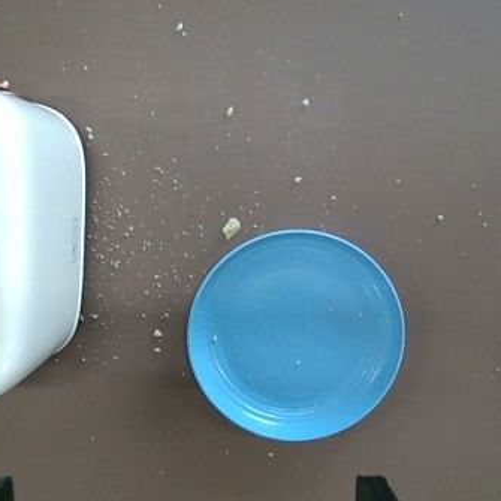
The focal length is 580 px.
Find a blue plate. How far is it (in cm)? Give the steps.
Location: (296, 322)
Edge pixels: (189, 335), (404, 335)
Apparent size = 404 - 189 = 215 px
Real size ≈ 19.6 cm
Distance from the camera = focal length · real size / apparent size = 580 · 19.6 / 215 = 52.9 cm
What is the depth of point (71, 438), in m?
0.566
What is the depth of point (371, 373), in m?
0.540
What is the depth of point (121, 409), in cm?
56.1
